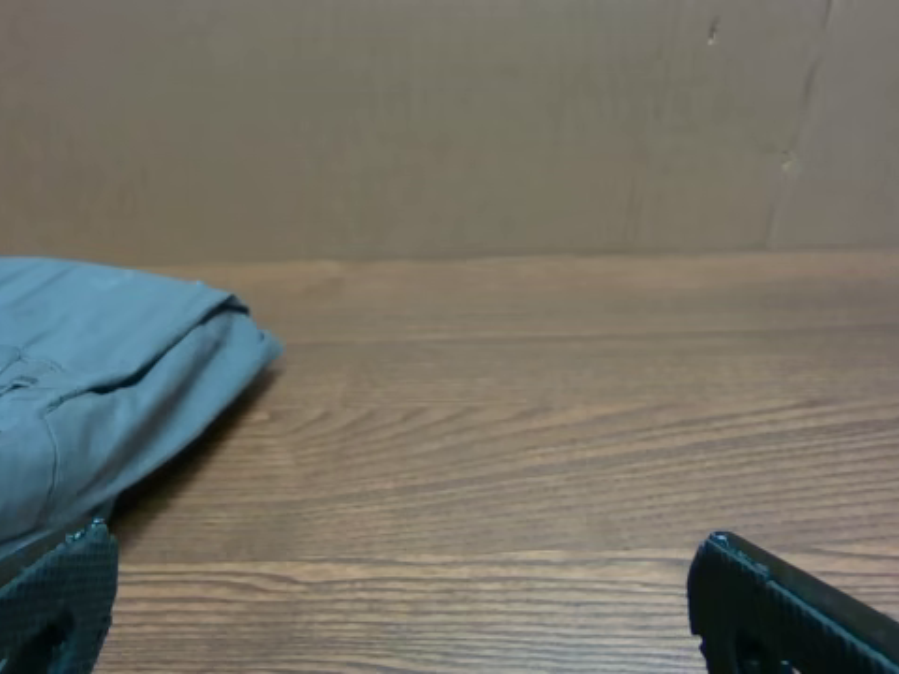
how far forward must the claw go to be level with the fabric @ (21, 375)
=> Approx. 21.9 centimetres.
left or right for the fabric @ (21, 375)
=> Left.
